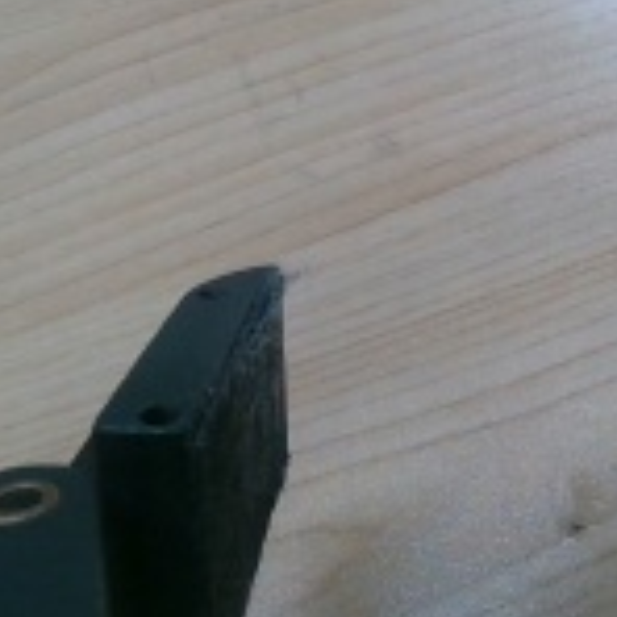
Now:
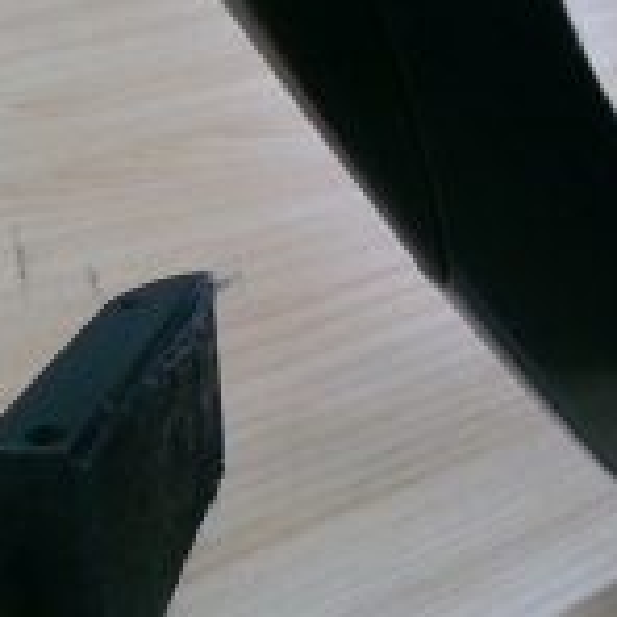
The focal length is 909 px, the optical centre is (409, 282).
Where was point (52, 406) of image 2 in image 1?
on the gripper
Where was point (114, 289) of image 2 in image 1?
out of view
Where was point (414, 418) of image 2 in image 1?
out of view
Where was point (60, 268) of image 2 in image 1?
out of view
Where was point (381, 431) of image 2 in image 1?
out of view
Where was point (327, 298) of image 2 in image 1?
out of view
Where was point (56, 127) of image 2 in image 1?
out of view
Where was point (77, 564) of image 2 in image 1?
on the gripper
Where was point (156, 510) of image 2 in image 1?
on the gripper
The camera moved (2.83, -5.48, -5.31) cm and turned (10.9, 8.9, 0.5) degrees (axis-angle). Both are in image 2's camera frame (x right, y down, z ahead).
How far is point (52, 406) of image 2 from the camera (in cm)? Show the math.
Same point in image 1: it moves with the camera, so can't triangulate
Depth by eye ≈ 7.3 cm
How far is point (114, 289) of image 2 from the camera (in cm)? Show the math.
Same point in image 1: out of view, so can't triangulate
Depth by eye ≈ 28.9 cm
